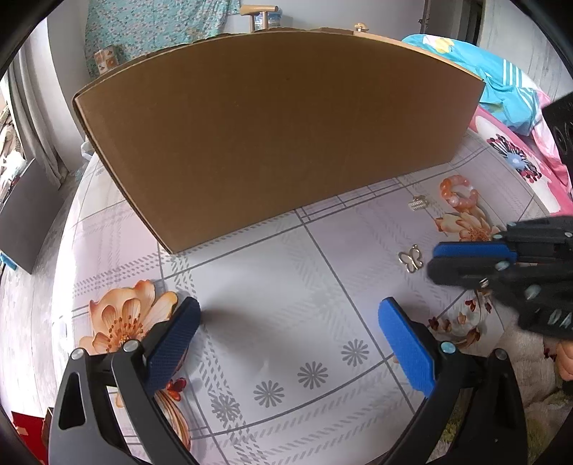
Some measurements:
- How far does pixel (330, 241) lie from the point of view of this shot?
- Around 13.7cm.
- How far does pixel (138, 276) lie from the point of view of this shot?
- Around 12.2cm.
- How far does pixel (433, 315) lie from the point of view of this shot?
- Around 10.7cm.
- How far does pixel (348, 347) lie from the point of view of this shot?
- Around 10.2cm.
